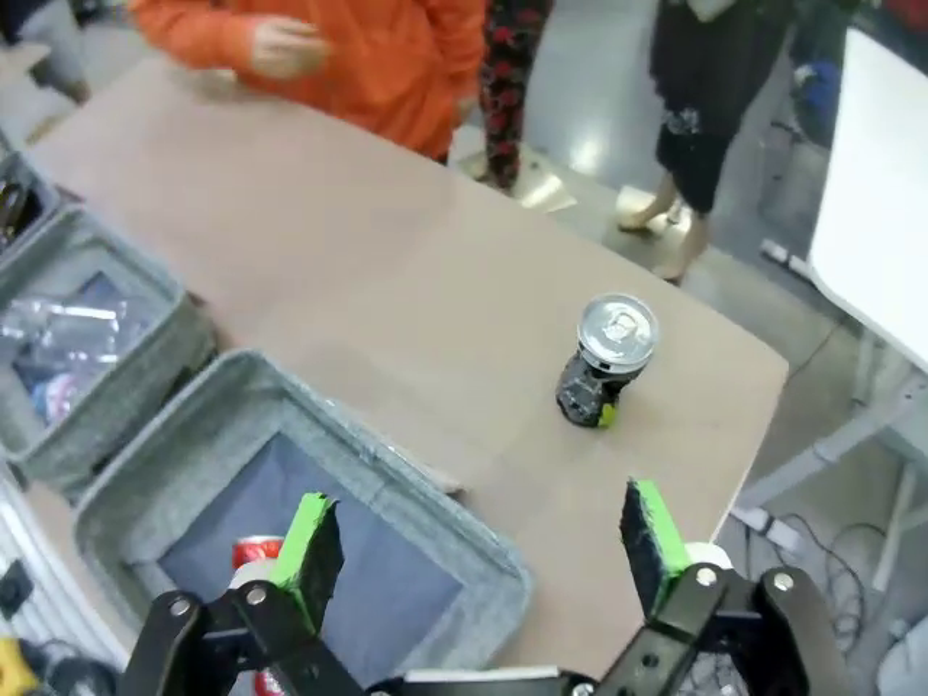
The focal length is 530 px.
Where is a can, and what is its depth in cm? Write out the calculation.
Location: (616, 329)
Edge pixels: (577, 348), (638, 374)
Size in the image = √((638 - 577)² + (374 - 348)²) = 66 px
Real size ≈ 4.4 cm
Depth = focal length × real size / size in the image = 530 × 4.4 / 66 = 35.3 cm
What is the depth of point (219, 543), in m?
0.378
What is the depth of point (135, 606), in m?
0.301
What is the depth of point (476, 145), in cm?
194.7
